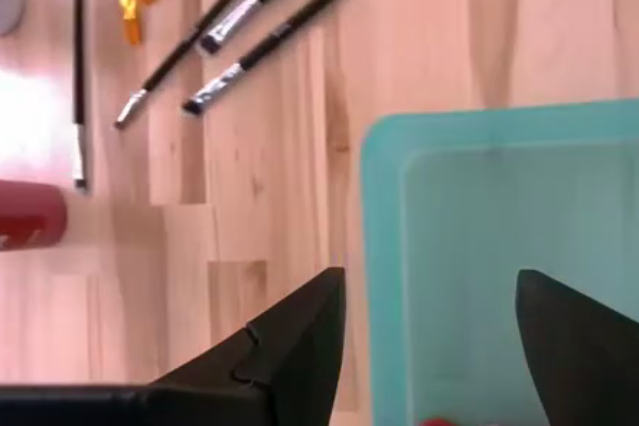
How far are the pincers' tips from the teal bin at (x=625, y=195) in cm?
20.6 cm

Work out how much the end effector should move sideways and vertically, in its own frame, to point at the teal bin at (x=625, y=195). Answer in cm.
right by 12.7 cm, then down by 2.5 cm

